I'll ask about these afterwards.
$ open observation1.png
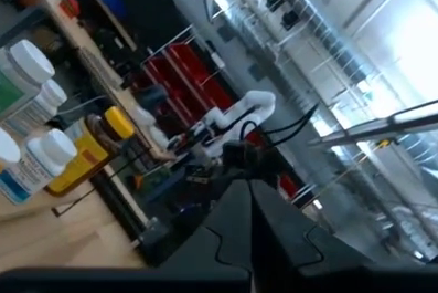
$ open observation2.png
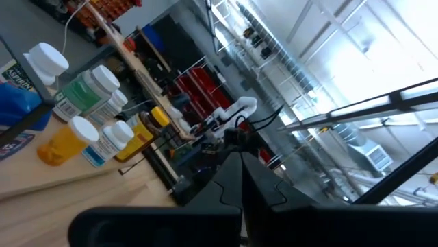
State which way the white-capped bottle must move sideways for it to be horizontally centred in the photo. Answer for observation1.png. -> Right
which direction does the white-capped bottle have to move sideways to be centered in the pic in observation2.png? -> Right
